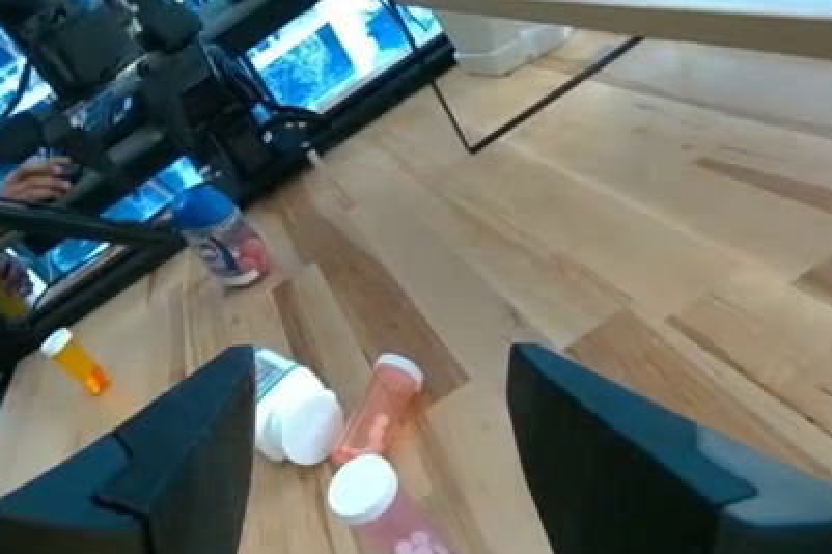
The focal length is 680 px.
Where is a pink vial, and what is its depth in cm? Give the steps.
Location: (386, 521)
Edge pixels: (373, 547), (416, 508)
Size in the image = √((416 - 373)² + (547 - 508)²) = 58 px
Physical size ≈ 2.2 cm
Depth = focal length × physical size / size in the image = 680 × 2.2 / 58 = 25.8 cm
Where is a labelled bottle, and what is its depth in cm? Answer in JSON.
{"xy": [395, 376], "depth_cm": 35.6}
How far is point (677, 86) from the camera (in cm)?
47.0
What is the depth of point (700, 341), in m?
0.294
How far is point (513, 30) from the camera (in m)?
0.633
